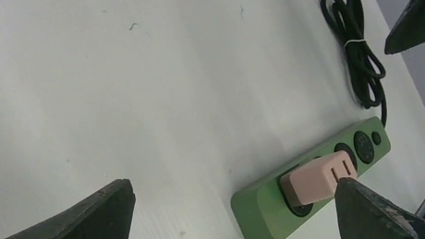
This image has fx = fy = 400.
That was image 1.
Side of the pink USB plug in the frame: right.
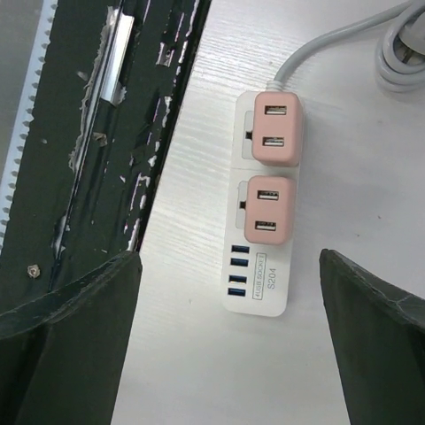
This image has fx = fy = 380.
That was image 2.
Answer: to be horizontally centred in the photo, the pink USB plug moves left.
